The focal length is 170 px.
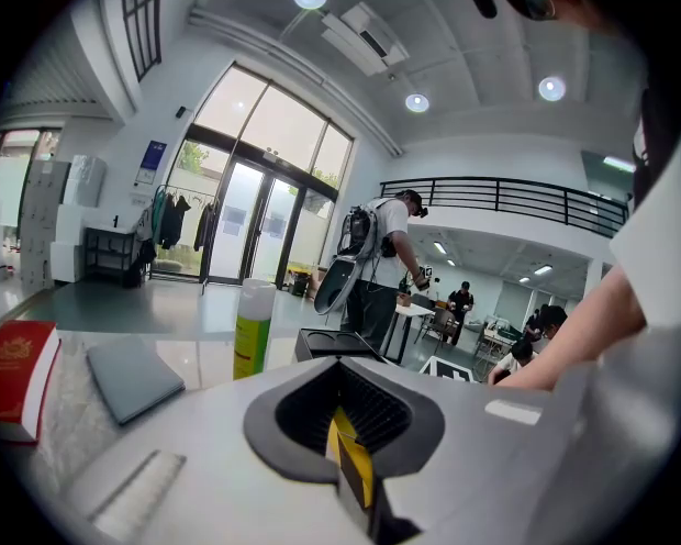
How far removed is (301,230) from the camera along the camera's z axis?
3606mm

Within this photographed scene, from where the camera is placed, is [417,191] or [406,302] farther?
[417,191]

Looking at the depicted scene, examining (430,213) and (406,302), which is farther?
(430,213)

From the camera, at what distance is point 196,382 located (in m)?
0.234

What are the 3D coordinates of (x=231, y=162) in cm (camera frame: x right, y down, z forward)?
(-192.5, -197.7, 230.4)

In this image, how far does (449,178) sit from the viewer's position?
322.0cm

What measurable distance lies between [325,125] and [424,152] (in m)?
2.720

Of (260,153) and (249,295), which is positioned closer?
(249,295)

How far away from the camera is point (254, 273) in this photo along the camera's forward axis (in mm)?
3162

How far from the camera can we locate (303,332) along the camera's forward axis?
0.458 m

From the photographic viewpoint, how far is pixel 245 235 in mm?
2873

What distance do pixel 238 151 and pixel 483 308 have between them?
8500mm

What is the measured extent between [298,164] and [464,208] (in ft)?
12.050

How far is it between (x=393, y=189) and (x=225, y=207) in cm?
412.1

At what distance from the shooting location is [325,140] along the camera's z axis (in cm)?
340.6

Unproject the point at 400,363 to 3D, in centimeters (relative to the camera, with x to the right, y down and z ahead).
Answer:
(70.9, 106.5, 174.9)

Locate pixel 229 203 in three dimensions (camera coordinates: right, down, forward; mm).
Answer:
(-1998, -1249, 2526)

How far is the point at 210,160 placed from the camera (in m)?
2.074

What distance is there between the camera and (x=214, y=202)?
2240mm

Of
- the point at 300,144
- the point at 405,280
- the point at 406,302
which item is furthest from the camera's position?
the point at 405,280

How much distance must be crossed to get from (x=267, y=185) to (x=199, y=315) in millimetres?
2603

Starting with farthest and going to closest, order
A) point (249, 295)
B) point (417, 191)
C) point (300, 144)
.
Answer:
1. point (417, 191)
2. point (300, 144)
3. point (249, 295)

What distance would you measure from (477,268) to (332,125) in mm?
6940
